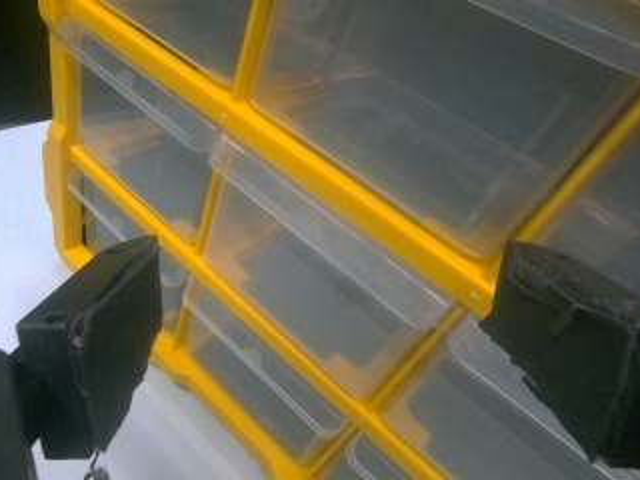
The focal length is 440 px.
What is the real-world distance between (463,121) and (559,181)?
0.033 meters

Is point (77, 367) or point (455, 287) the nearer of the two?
point (77, 367)

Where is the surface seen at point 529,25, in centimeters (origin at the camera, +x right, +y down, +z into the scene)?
(5.6, -5.9, 12.3)

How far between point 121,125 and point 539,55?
206mm

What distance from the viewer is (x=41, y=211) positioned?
37.4cm

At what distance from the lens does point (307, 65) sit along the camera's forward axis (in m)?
0.164

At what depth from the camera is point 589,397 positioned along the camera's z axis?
7.5cm

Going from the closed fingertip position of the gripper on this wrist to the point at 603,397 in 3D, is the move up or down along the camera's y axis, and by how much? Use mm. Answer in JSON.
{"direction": "down", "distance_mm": 18}

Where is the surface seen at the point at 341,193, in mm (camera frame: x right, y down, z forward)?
(8, -18, 166)

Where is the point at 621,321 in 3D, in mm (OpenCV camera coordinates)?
(45, 12, 70)

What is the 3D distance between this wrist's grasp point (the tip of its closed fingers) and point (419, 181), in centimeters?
6.2

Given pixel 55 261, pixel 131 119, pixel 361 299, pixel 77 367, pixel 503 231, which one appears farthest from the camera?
pixel 55 261

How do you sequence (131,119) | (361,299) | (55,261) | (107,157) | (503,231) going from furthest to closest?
(55,261)
(107,157)
(131,119)
(361,299)
(503,231)

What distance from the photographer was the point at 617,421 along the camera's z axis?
0.070 m

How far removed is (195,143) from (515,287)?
14.8 centimetres

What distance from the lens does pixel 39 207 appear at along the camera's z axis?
1.236ft

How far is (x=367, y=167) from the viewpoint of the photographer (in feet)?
0.540

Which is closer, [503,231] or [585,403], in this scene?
[585,403]

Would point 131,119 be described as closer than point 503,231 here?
No

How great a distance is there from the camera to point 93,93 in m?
0.240

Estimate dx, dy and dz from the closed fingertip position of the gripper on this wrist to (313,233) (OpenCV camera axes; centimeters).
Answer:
(-0.2, -0.9, 6.1)

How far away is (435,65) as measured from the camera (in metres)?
0.141

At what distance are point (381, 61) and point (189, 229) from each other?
0.139m

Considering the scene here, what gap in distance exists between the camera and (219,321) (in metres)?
0.238

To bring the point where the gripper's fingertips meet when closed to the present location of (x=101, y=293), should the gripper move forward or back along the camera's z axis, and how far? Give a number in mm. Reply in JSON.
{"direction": "back", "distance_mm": 42}

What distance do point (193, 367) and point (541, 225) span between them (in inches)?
9.33

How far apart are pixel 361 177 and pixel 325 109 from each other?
0.096 feet
